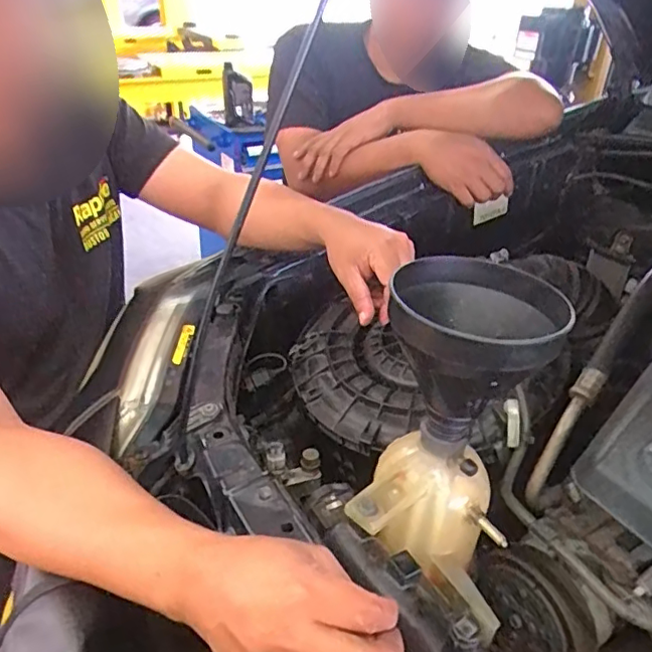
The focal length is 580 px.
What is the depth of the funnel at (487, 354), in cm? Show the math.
Edges: (452, 255), (452, 456)
True size ≈ 15.8 cm
Size in pixels = 456 − 255 = 201 px
Depth = focal length × true size / size in pixels = 580 × 15.8 / 201 = 45.6 cm
